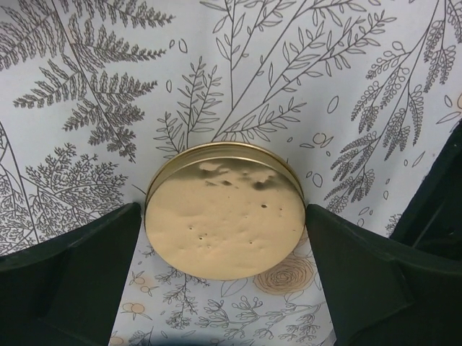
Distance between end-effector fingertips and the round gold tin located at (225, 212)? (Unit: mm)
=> 10 mm
